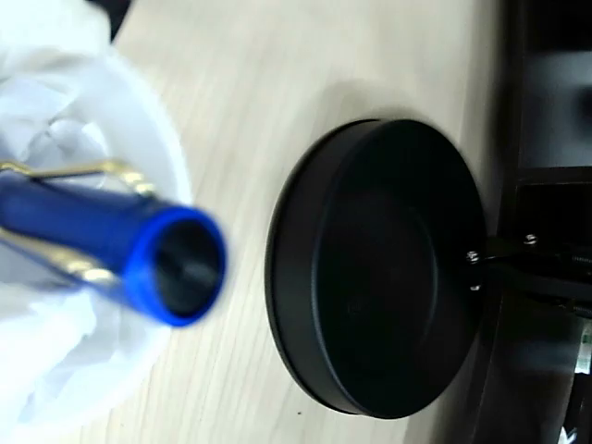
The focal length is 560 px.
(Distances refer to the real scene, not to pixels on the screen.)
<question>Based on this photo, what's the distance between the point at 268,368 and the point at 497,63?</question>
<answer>About 11.8 in, straight-line.</answer>
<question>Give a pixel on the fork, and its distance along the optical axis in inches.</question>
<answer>I don't see the fork anywhere in the frame.</answer>
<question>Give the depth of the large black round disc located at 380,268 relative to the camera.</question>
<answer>The large black round disc located at 380,268 sits about 11.5 in away.</answer>
